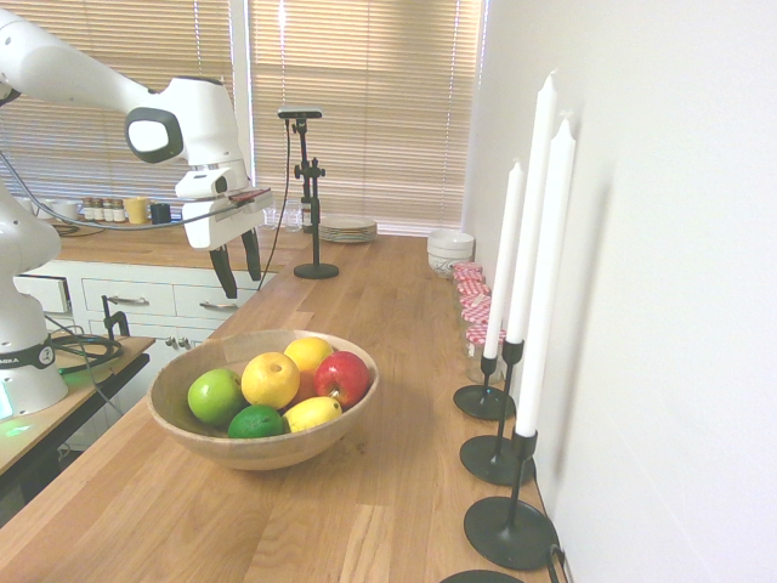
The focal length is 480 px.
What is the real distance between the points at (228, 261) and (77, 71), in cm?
39.5
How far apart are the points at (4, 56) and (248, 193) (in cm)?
40.6
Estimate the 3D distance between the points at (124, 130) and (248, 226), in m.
0.234
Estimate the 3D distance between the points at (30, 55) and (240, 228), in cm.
40.2
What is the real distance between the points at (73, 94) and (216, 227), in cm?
34.8
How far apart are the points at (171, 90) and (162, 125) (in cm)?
5.5
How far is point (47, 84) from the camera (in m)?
0.760
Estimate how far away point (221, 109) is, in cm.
72.6
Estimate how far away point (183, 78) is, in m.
0.704
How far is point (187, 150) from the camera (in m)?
0.741
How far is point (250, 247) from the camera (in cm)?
86.6
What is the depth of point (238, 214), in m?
0.805
